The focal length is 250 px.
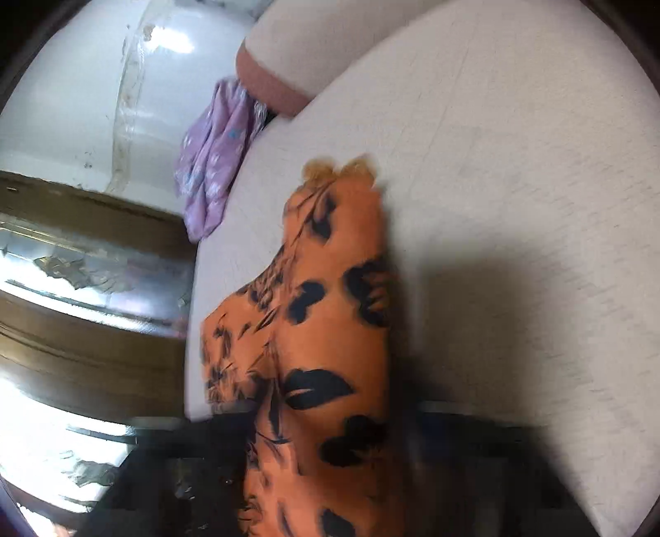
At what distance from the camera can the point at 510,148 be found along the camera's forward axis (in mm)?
102

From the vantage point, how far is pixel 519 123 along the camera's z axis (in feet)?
0.313

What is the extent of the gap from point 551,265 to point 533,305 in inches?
0.79

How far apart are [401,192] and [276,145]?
0.368 m

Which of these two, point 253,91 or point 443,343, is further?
point 253,91

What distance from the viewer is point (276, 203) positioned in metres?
0.325

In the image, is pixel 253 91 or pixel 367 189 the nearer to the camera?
pixel 367 189

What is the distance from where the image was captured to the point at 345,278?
4.35 inches

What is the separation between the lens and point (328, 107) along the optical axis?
30.3 centimetres

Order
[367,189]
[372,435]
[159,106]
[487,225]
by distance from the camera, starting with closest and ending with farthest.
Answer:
[372,435], [487,225], [367,189], [159,106]

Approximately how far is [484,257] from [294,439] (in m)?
0.119

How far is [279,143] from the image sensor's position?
1.364 feet

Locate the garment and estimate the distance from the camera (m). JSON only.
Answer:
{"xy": [330, 330], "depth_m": 0.102}

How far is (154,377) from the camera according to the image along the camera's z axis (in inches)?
36.46

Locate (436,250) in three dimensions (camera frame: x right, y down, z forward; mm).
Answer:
(57, -21, 132)

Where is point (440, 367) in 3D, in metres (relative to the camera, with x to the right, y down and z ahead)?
(0.054, 0.039, 0.115)

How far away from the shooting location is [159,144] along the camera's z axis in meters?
0.743

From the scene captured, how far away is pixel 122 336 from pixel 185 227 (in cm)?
62.7
